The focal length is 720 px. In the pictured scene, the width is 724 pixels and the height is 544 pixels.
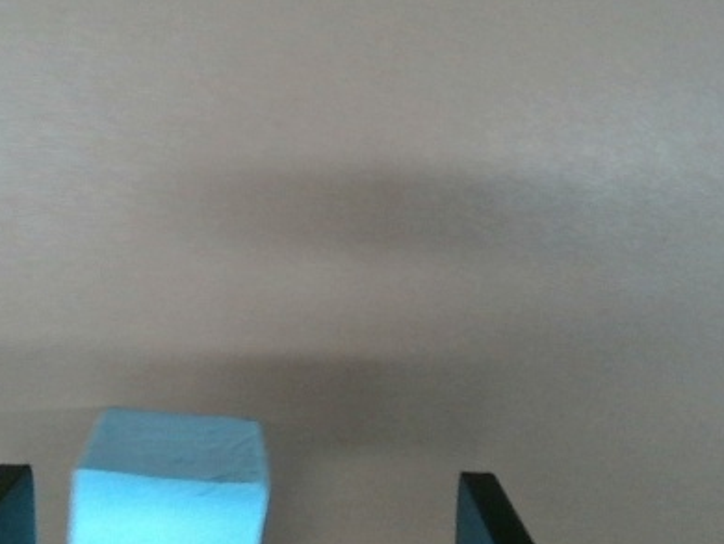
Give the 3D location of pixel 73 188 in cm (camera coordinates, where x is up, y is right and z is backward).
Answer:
(3.0, -10.5, -25.3)

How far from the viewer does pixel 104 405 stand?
0.868 ft

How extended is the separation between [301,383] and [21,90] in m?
0.150

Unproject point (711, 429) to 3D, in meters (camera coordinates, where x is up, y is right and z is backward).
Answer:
(-0.065, 0.143, -0.313)

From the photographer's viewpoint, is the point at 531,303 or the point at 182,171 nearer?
the point at 182,171

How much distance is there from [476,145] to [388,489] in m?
0.139

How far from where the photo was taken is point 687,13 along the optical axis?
0.951 ft

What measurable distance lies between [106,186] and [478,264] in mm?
144

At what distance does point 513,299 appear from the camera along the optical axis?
0.290 m

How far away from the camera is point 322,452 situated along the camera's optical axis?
28.3 centimetres

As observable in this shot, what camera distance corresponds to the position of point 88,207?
0.254 meters

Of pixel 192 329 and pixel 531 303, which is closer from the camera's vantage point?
pixel 192 329

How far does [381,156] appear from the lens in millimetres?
273

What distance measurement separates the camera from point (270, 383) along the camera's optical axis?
0.276 m

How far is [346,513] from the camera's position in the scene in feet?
0.944

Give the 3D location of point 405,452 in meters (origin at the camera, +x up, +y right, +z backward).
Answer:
(-0.071, 0.016, -0.289)

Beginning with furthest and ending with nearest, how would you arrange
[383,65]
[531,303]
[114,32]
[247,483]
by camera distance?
1. [531,303]
2. [383,65]
3. [114,32]
4. [247,483]

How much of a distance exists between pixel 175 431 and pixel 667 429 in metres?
0.199

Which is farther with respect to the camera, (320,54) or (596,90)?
(596,90)

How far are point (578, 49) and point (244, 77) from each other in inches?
5.10

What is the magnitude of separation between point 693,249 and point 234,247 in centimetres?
18.4

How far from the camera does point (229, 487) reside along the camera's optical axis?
0.714 ft

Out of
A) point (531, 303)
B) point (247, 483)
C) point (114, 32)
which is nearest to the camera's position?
point (247, 483)
